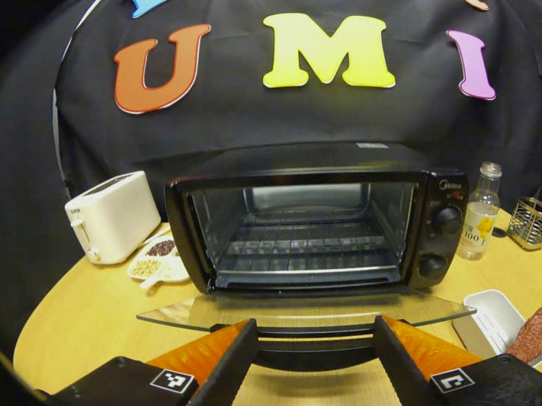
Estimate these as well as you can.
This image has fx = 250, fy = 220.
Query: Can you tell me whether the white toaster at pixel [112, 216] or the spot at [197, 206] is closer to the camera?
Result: the spot at [197, 206]
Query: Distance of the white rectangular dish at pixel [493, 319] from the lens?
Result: about 171 mm
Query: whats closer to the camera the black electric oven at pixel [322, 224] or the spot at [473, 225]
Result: the spot at [473, 225]
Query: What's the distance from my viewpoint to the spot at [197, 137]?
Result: about 564 mm
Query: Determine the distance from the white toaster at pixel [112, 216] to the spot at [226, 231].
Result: about 243 mm
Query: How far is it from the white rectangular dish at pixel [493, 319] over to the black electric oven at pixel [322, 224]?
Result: about 327 mm
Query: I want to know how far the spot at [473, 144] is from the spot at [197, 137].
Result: about 754 mm
